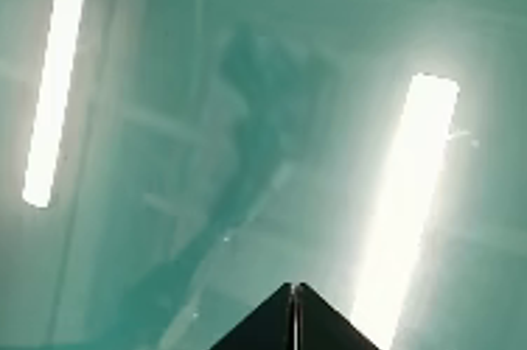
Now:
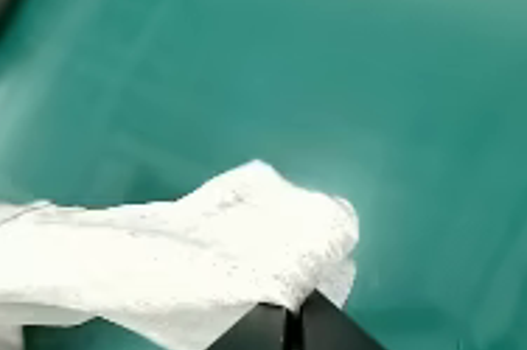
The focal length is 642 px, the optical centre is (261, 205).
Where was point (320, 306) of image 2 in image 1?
on the gripper
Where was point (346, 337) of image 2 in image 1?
on the gripper
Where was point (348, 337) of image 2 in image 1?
on the gripper
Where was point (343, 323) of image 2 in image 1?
on the gripper
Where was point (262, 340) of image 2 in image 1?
on the gripper
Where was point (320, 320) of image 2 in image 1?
on the gripper
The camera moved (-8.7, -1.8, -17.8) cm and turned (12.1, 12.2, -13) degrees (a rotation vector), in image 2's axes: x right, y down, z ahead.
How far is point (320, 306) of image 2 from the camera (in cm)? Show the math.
Match in image 1: it moves with the camera, so can't triangulate
Depth by eye: about 15.1 cm
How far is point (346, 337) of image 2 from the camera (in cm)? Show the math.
Match in image 1: it moves with the camera, so can't triangulate
Depth by eye: about 13.3 cm
